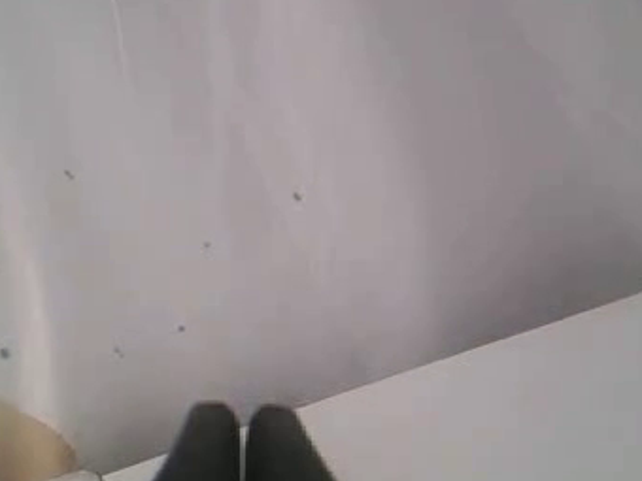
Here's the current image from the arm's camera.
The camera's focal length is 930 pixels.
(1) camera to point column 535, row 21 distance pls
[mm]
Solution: 767 mm
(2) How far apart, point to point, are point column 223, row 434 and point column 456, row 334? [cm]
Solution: 74.2 cm
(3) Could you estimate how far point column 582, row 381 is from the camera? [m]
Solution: 0.657 m
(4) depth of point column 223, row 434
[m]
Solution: 0.105 m
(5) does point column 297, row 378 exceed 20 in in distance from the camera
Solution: yes
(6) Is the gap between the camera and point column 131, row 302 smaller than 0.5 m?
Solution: no
